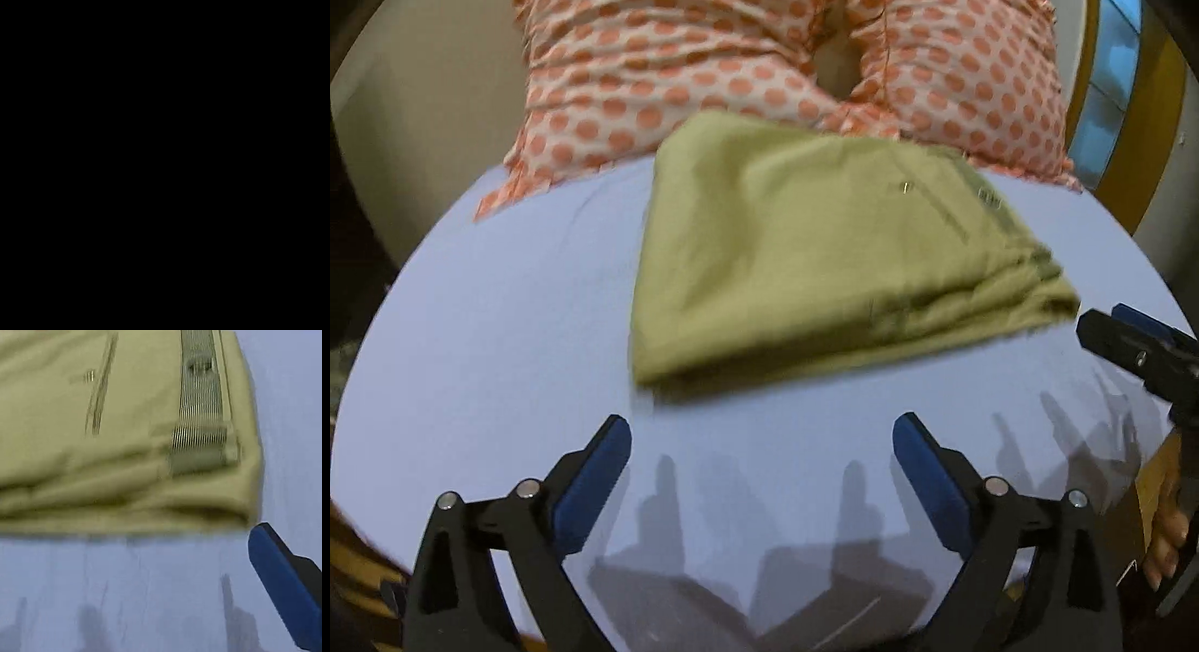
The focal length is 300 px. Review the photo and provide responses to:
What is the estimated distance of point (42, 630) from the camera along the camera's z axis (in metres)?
0.165

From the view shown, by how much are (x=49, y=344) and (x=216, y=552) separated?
0.871ft

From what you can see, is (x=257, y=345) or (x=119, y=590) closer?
(x=119, y=590)

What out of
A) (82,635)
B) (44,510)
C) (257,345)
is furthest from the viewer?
(257,345)

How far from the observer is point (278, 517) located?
0.188m

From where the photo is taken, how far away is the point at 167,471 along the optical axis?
19.4cm

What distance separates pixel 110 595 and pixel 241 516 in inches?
3.82

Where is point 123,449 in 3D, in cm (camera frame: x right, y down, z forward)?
(-2.5, -2.7, 19.7)

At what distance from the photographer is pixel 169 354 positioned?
0.839 feet

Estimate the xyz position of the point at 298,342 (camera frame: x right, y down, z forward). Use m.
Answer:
(0.160, -0.156, 0.282)

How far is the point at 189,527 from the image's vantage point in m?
0.195

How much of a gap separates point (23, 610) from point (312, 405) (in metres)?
0.274

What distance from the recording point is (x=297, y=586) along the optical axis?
0.271ft

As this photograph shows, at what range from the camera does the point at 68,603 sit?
0.575ft

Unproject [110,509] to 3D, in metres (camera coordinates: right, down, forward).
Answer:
(-0.034, 0.013, 0.203)

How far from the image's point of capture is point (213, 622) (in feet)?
0.525

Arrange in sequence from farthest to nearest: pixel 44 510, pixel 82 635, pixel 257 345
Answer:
pixel 257 345, pixel 44 510, pixel 82 635

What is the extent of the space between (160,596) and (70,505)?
88mm

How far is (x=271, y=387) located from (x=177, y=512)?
146 millimetres

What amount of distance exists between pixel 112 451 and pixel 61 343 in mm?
171

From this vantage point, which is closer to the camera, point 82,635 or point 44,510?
point 82,635

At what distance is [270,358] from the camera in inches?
10.67
